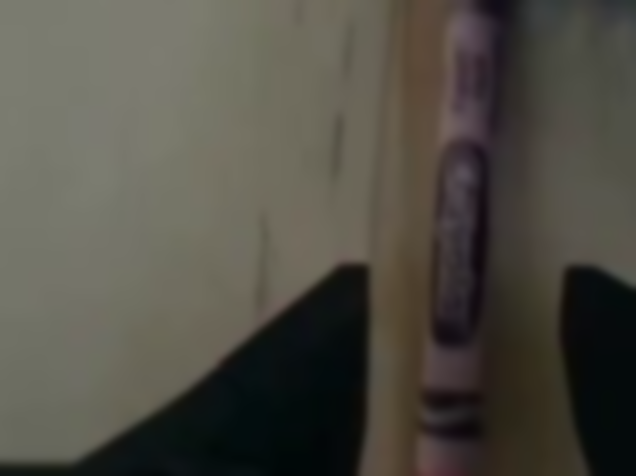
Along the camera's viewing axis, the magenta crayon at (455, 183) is 11.7 cm out.
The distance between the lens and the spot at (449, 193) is 11.7 cm.
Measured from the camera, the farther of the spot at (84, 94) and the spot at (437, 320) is the spot at (84, 94).
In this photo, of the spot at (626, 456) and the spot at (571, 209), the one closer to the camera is the spot at (626, 456).
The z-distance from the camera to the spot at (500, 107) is 12.2 cm.
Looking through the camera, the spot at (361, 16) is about 12.8 cm away.
